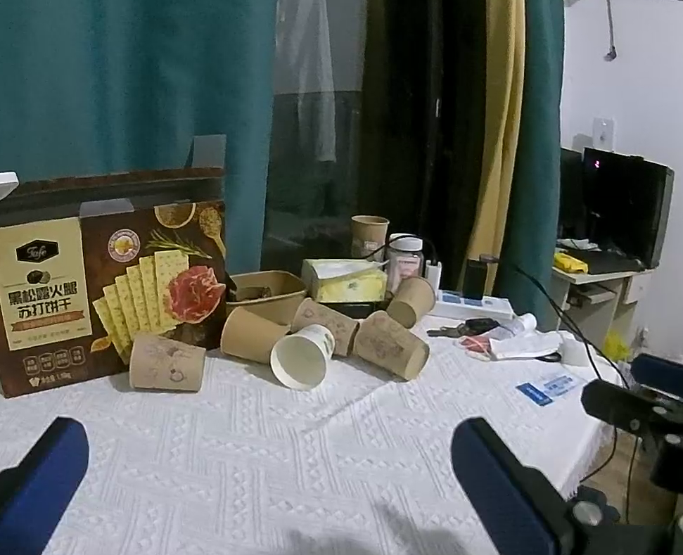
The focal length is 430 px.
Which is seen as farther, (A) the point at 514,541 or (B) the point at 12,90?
(B) the point at 12,90

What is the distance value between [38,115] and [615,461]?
211.6 cm

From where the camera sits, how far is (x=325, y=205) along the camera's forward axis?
1.542 metres

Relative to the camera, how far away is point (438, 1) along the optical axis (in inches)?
45.47

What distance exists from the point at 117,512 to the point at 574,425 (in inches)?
20.91

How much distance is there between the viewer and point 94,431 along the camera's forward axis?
1.273 ft

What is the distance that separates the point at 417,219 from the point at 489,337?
0.727 meters

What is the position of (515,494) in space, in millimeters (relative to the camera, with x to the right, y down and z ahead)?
(39, 45, 79)

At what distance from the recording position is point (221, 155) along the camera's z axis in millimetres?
622

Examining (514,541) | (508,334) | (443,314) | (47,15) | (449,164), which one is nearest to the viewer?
(514,541)

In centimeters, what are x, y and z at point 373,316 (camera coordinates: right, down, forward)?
(4.4, 5.2, 58.5)

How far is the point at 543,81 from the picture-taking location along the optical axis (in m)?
1.070

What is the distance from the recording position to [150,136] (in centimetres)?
58.2

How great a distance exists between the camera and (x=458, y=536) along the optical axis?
0.323 meters

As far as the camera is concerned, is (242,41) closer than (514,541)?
No

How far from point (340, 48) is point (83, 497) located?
1.497 meters

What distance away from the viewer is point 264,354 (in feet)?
1.811

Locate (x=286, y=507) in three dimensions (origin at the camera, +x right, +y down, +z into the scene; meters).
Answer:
(-0.042, 0.202, 0.341)

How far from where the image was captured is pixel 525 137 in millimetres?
1137

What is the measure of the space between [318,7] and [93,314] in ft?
4.295

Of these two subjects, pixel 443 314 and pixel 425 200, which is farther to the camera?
pixel 425 200

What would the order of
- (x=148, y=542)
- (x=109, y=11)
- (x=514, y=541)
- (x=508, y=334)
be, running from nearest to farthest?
(x=514, y=541)
(x=148, y=542)
(x=109, y=11)
(x=508, y=334)

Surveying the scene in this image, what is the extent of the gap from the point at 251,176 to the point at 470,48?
0.924m
